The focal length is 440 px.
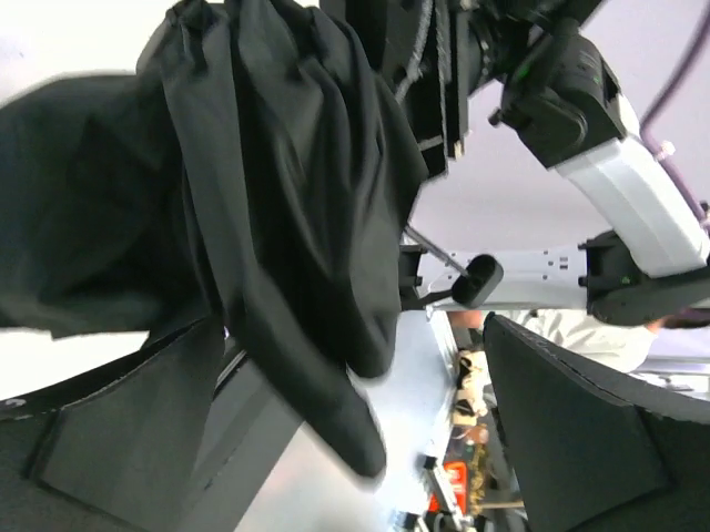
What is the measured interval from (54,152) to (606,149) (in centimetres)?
35.0

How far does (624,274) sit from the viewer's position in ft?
1.50

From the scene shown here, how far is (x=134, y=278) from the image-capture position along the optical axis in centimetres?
16.0

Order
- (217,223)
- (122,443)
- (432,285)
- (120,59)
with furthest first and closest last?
(432,285)
(120,59)
(217,223)
(122,443)

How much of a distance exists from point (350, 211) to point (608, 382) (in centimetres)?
8.1

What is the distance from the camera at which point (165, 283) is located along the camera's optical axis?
0.17 m

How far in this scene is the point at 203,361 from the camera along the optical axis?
4.87 inches

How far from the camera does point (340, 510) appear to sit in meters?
0.64

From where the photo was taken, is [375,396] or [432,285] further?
[375,396]

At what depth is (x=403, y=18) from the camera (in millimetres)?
204

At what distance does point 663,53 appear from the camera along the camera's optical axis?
1.962 feet

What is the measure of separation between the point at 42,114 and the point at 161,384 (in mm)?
93

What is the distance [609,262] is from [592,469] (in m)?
0.46

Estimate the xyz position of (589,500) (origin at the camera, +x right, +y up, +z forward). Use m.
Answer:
(0.044, -0.041, 0.081)

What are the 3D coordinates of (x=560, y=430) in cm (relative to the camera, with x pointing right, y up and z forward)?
(4.4, -3.2, 9.1)

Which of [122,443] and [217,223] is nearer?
[122,443]

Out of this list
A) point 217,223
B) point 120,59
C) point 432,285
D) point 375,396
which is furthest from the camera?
point 375,396

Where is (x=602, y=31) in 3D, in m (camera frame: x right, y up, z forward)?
(0.356, 0.351, 0.611)

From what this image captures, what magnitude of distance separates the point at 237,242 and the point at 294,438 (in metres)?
0.49

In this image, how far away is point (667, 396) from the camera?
0.07 m

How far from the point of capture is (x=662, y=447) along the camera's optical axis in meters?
0.06

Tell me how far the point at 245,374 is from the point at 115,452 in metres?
0.43

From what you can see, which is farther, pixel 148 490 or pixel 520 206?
pixel 520 206
